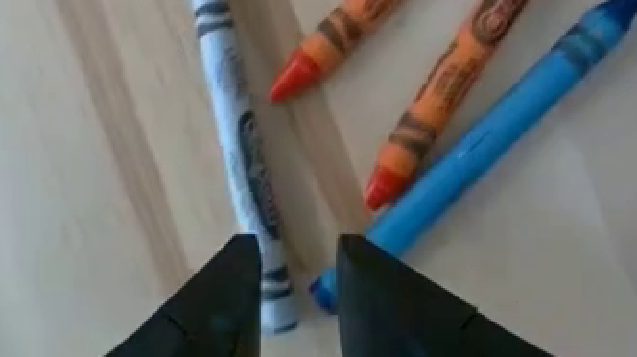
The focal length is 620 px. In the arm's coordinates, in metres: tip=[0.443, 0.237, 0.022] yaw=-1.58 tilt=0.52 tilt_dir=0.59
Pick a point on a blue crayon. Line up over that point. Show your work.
Blue crayon: at (495, 137)
Spot straight below the gripper: (335, 254)
Offset right in the picture: about 0.034 m
Offset up in the picture: about 0.024 m
Picture right, in the arm's axes = (cos(yaw), sin(yaw)) = (cos(-1.58), sin(-1.58)) = (-0.009, -1.000)
Picture up, in the arm's axes = (-sin(yaw), cos(yaw)) = (1.000, -0.009)
Move = offset right * picture right + offset up * picture up = 0.034 * (-0.009, -1.000) + 0.024 * (1.000, -0.009) = (0.024, -0.034) m
Goal = tip + move = (0.443, 0.237) + (0.024, -0.034) = (0.467, 0.203) m
Length of the move = sqrt(0.024^2 + (-0.034)^2) = 0.042 m
Lined up before moving (within 0.02 m)? 0.042 >= 0.02, so no
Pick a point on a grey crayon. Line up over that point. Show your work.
Grey crayon: at (242, 137)
Spot straight below the gripper: (335, 254)
Offset right in the picture: about -0.018 m
Offset up in the picture: about 0.025 m
Picture right, in the arm's axes = (cos(yaw), sin(yaw)) = (cos(-1.58), sin(-1.58)) = (-0.009, -1.000)
Picture up, in the arm's axes = (-sin(yaw), cos(yaw)) = (1.000, -0.009)
Move = offset right * picture right + offset up * picture up = -0.018 * (-0.009, -1.000) + 0.025 * (1.000, -0.009) = (0.025, 0.018) m
Goal = tip + move = (0.443, 0.237) + (0.025, 0.018) = (0.468, 0.255) m
Length of the move = sqrt(0.025^2 + 0.018^2) = 0.031 m
Lined up before moving (within 0.02 m)? 0.031 >= 0.02, so no
